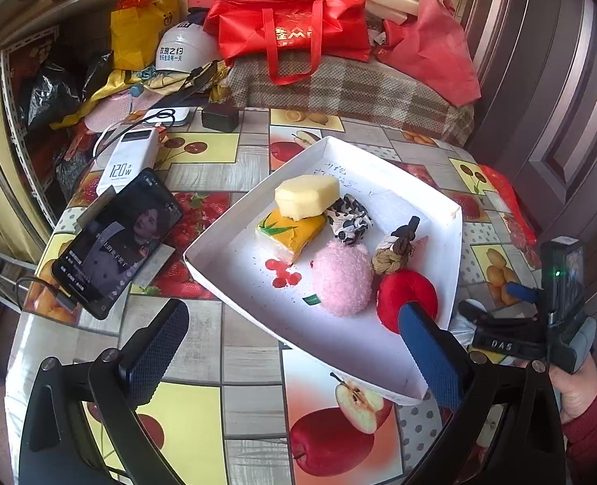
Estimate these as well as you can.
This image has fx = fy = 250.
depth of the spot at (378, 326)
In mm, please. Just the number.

242

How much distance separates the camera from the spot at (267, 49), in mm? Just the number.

445

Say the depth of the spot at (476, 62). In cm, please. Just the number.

51.5

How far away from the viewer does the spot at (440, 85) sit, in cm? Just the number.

50.5

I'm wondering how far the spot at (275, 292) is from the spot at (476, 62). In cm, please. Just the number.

92.5

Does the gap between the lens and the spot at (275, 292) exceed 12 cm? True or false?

true

